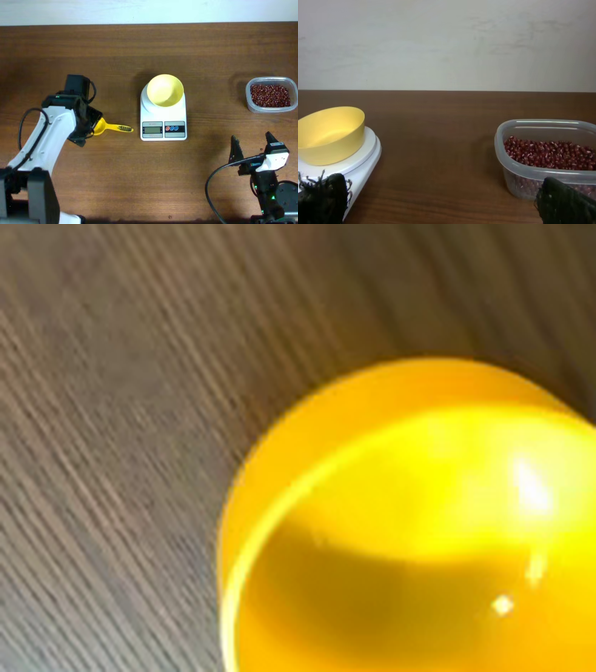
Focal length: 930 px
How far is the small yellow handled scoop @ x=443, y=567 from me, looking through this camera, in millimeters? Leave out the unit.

161

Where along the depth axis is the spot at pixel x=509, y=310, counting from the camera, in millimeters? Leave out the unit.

152

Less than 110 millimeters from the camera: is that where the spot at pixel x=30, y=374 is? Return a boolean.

False

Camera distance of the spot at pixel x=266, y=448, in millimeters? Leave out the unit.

138

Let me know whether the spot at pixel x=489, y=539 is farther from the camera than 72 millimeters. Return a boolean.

True

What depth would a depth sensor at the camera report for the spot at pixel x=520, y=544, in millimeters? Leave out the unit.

157

